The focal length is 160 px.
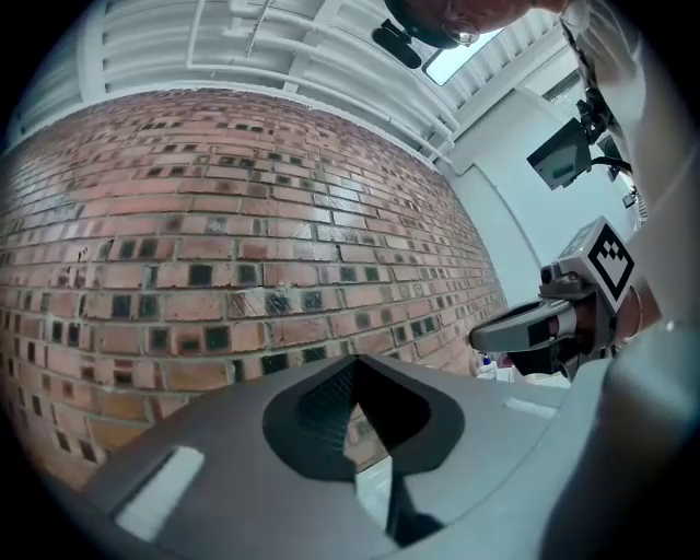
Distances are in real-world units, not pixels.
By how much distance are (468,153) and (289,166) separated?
1.87m

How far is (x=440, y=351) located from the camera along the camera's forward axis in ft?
1.59

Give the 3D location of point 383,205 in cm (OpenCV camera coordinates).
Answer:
(13.1, -29.0, 63.0)

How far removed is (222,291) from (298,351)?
0.18 metres

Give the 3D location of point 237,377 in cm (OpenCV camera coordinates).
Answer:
(-19.5, 17.5, 22.6)

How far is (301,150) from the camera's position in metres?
0.53

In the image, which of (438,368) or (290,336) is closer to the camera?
(290,336)

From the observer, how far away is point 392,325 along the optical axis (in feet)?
1.41

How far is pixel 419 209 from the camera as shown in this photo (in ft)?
2.61

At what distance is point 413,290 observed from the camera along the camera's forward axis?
52.4 cm

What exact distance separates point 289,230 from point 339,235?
0.454ft

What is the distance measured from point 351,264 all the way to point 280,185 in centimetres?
30.7

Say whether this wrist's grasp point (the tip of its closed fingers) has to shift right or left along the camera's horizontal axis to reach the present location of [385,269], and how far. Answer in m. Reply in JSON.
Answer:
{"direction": "right", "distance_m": 0.097}

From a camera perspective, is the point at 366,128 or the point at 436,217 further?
the point at 366,128

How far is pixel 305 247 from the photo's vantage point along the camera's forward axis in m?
0.39

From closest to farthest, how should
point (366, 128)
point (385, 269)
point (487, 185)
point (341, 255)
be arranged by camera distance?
1. point (341, 255)
2. point (385, 269)
3. point (366, 128)
4. point (487, 185)

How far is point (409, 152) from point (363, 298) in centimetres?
156.2

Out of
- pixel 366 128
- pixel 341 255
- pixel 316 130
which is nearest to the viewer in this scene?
pixel 341 255

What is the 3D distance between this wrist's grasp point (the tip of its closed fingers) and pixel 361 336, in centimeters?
27.8

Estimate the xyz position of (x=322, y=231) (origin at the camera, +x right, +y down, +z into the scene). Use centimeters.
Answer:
(-7.7, -12.2, 42.8)

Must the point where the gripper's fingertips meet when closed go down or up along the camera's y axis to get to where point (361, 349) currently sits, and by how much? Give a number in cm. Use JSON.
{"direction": "down", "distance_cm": 11.4}

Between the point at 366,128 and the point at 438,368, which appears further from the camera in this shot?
the point at 366,128

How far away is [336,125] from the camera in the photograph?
2.568ft

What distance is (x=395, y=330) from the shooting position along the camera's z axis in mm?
426

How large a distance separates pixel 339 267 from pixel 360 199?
12.13 inches

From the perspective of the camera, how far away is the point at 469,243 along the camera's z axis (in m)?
1.04

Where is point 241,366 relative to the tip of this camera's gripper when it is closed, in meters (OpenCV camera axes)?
(-0.199, 0.104, 0.126)
